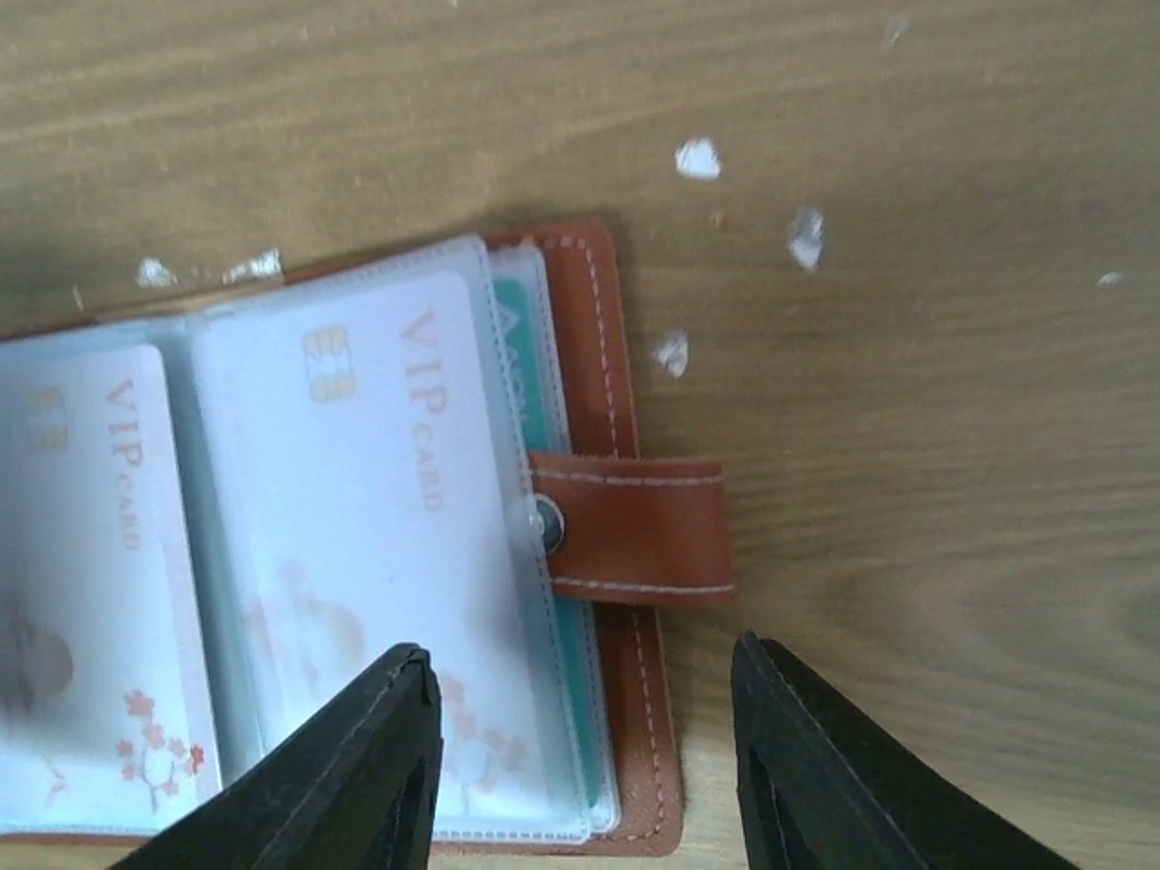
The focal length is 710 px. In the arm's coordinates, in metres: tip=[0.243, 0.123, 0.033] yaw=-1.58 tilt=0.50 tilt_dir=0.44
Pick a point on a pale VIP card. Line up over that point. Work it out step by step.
Pale VIP card: at (106, 725)
Where the gripper would land: (608, 648)
Error right in the picture ≈ -0.095 m
Error up in the picture ≈ -0.021 m
Picture right, in the arm's axes = (cos(yaw), sin(yaw)) = (cos(-1.58), sin(-1.58)) = (-0.009, -1.000)
Picture up, in the arm's axes = (-sin(yaw), cos(yaw)) = (1.000, -0.009)
Move = error right × picture right + error up × picture up = -0.095 × (-0.009, -1.000) + (-0.021) × (1.000, -0.009) = (-0.020, 0.095) m
Target = tip + move = (0.243, 0.123) + (-0.020, 0.095) = (0.223, 0.218) m
Distance to move = √((-0.020)² + 0.095²) = 0.097 m
Lined up before the move (within 0.02 m)? 0.097 ≥ 0.02, so no
